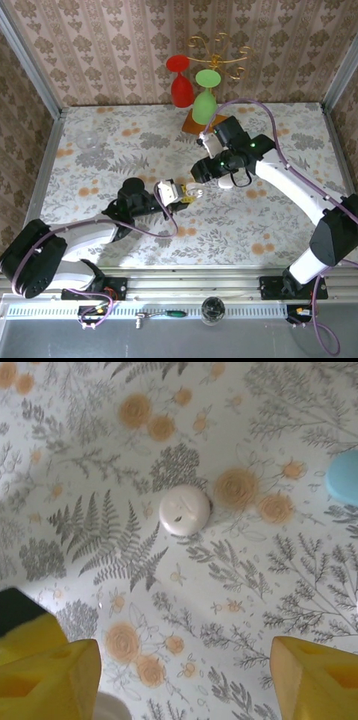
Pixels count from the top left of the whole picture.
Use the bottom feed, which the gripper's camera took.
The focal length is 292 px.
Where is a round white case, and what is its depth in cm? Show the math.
Position in the image: (185, 510)
Opposite edges: (184, 484), (184, 536)
Apparent size = 536 - 484 = 52 px
Real size: about 4.8 cm
Distance = focal length * real size / apparent size = 292 * 4.8 / 52 = 27.0 cm
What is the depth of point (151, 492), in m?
0.308
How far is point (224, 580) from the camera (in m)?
0.275
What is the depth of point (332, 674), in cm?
7.0
